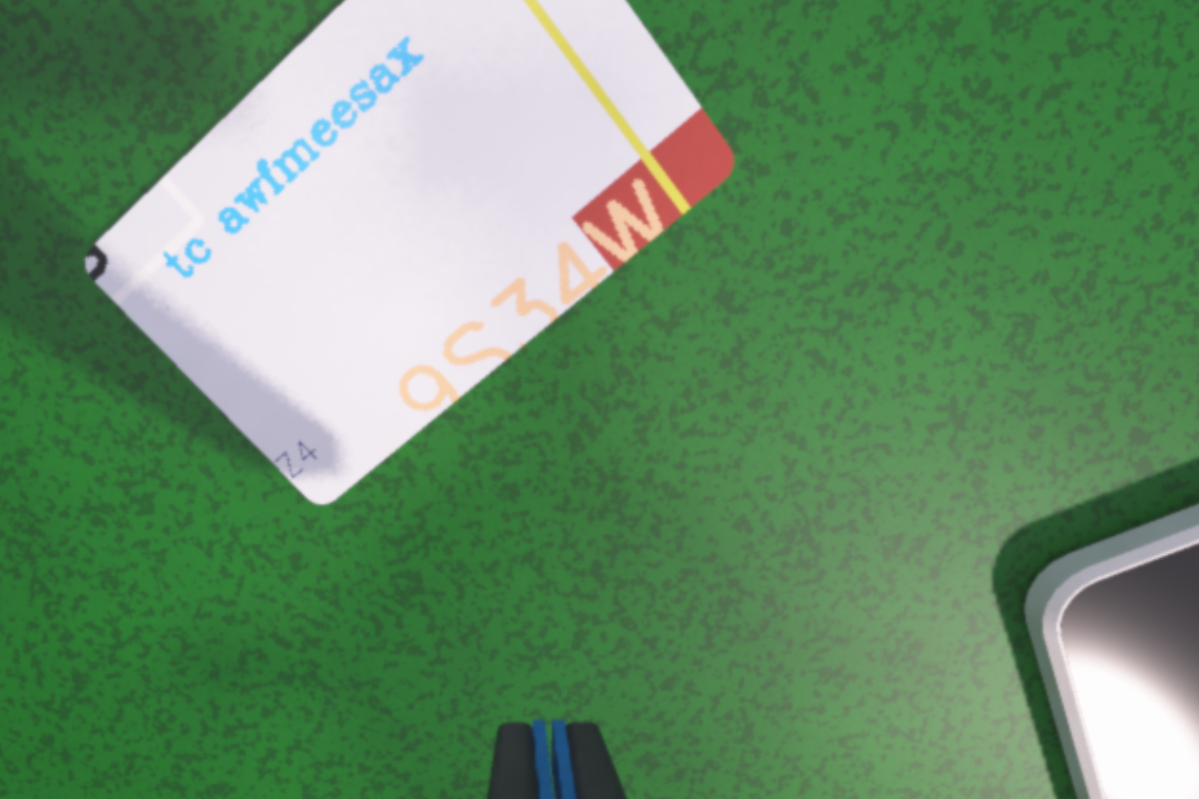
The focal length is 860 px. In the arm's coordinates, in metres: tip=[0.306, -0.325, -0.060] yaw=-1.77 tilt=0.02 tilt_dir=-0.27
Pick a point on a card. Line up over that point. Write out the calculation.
Card: pixel (408, 212)
Spot straight below the gripper: (531, 610)
Error right in the image ≈ -0.020 m
Error up in the image ≈ 0.067 m
Image right, in the arm's axes = (cos(yaw), sin(yaw)) = (cos(-1.77), sin(-1.77)) = (-0.198, -0.980)
Image up, in the arm's axes = (-sin(yaw), cos(yaw)) = (0.980, -0.198)
Move = error right × image right + error up × image up = -0.020 × (-0.198, -0.980) + 0.067 × (0.980, -0.198) = (0.070, 0.006) m
Target = tip + move = (0.306, -0.325) + (0.070, 0.006) = (0.376, -0.319) m
Length of the move = √(0.070² + 0.006²) = 0.070 m
Lined up before moving (within 0.02 m)? 0.070 ≥ 0.02, so no
